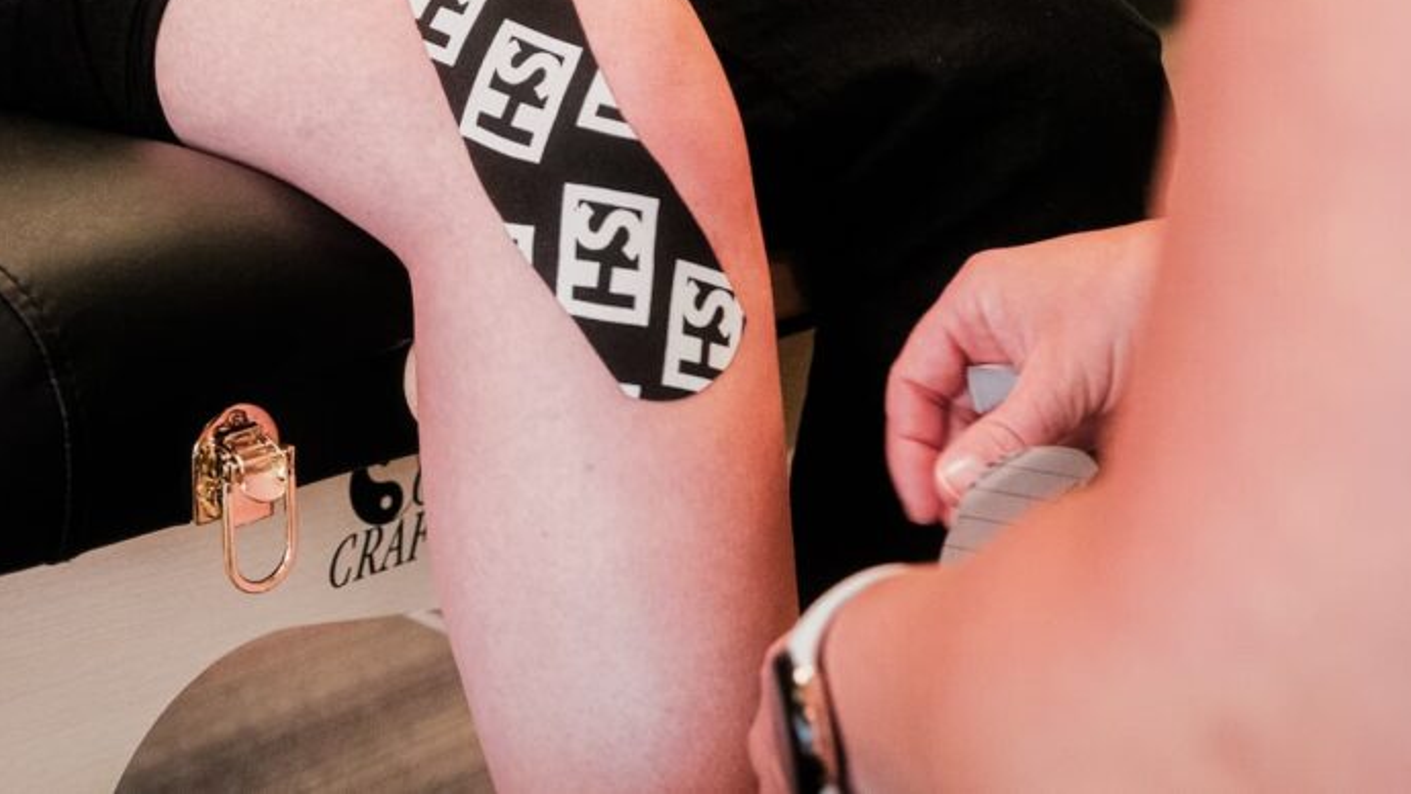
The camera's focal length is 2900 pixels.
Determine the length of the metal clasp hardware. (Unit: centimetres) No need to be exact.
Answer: 7 centimeters
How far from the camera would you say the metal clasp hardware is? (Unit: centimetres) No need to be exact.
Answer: 102 centimeters
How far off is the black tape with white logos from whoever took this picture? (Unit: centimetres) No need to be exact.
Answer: 95 centimeters
